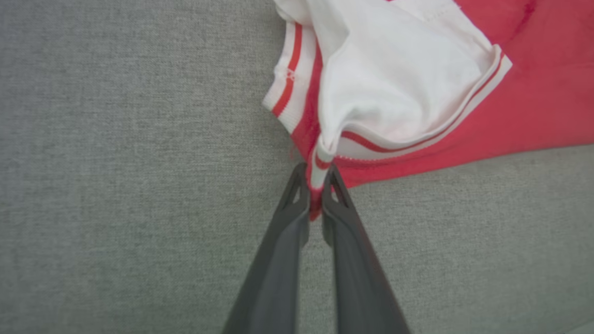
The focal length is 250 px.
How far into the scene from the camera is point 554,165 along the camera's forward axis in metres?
0.162

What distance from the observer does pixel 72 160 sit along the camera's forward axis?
0.374 ft

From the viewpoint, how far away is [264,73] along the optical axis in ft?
0.435

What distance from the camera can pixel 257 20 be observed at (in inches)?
5.36

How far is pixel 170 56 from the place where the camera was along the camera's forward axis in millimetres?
126

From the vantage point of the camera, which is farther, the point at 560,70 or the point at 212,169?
the point at 560,70

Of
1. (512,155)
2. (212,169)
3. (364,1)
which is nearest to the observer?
(364,1)

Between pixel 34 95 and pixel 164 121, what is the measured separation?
0.060 metres

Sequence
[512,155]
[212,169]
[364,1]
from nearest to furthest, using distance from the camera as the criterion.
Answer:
1. [364,1]
2. [212,169]
3. [512,155]

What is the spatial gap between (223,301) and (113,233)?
0.193 ft

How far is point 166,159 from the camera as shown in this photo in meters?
0.121

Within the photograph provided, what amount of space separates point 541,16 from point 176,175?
27.4 centimetres

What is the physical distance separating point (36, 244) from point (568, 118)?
32.2 cm

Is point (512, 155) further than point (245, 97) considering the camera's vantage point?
Yes

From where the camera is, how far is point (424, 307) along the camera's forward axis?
14.0 cm

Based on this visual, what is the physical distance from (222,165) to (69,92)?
80 millimetres

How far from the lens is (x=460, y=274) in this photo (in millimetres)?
144

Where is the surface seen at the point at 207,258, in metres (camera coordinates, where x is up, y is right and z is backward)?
(-0.043, -0.042, -0.122)

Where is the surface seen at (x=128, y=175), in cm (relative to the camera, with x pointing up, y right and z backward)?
(-0.4, -7.7, -11.7)

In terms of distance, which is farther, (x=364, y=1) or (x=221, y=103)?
(x=221, y=103)

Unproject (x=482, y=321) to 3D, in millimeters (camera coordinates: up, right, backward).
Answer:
(-93, 110, -146)

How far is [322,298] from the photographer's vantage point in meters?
0.131

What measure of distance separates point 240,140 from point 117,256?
0.075 metres
